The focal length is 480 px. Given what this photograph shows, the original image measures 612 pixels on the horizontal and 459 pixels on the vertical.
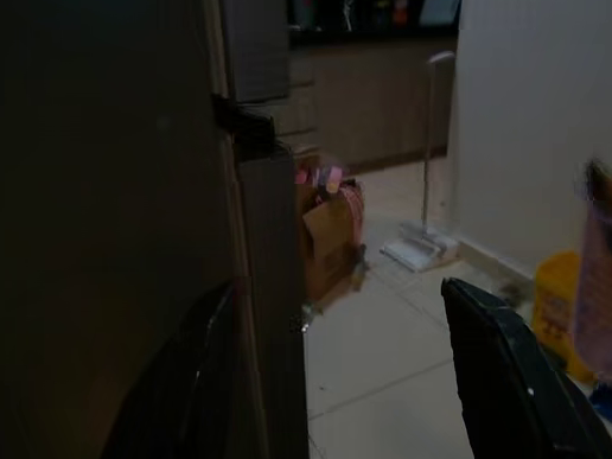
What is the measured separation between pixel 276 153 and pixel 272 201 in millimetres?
33

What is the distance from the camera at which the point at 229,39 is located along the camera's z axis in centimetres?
28.5

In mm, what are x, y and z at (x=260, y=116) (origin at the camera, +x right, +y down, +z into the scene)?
(-30, -74, 314)

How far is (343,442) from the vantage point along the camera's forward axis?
99.8cm

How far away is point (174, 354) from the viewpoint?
0.082 metres

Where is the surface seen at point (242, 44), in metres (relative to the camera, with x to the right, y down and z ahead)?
(-0.038, -0.111, 0.289)

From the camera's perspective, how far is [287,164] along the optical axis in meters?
0.335

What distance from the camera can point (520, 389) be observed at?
74 mm

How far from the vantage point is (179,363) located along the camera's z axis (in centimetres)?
8.0

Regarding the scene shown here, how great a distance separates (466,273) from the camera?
1558 mm

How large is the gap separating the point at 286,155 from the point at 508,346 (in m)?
0.268

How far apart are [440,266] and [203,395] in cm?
160.4

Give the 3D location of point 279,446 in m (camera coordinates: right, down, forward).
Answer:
(-0.024, 0.194, 0.421)

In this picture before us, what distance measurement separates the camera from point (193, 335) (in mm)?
86

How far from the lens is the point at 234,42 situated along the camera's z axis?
0.938 feet
